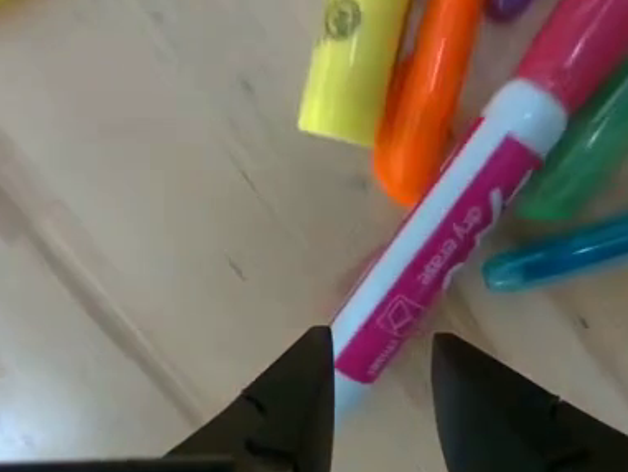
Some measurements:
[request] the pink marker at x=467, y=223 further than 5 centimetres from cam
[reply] Yes
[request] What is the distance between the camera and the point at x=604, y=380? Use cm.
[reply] Approximately 12.8 centimetres
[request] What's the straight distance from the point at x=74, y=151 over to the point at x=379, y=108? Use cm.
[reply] Approximately 8.4 centimetres
